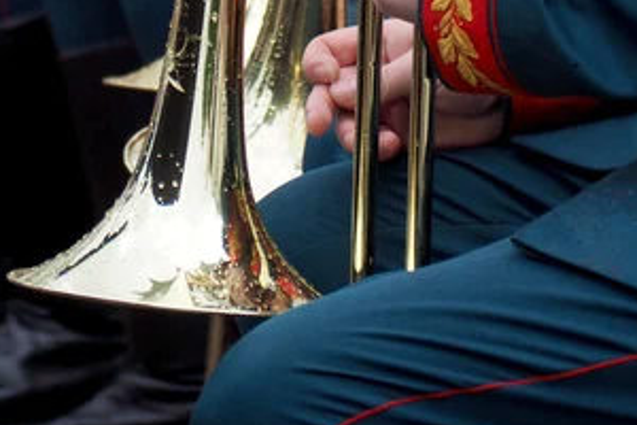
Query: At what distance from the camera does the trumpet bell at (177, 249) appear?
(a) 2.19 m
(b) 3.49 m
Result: a
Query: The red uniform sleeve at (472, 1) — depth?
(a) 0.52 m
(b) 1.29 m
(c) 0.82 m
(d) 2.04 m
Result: d
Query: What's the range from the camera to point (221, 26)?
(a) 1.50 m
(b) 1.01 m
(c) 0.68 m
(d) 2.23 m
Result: d
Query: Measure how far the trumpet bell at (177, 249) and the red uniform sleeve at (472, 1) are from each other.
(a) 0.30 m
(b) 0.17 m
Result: a
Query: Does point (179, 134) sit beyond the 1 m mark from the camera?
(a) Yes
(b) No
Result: a
